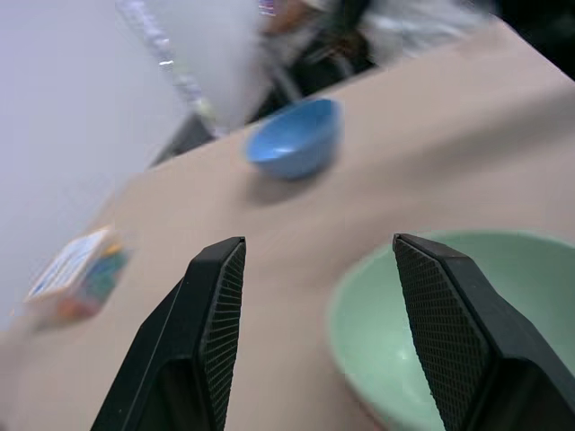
Pick the nearer of pixel (407, 285) and pixel (13, 417).
That would be pixel (407, 285).
Judging by depth only, is pixel (431, 303) nearer to the viewer than pixel (322, 143)?
yes
How far off is pixel (127, 269) from whoever took this picture?
Close to 20.4 inches.
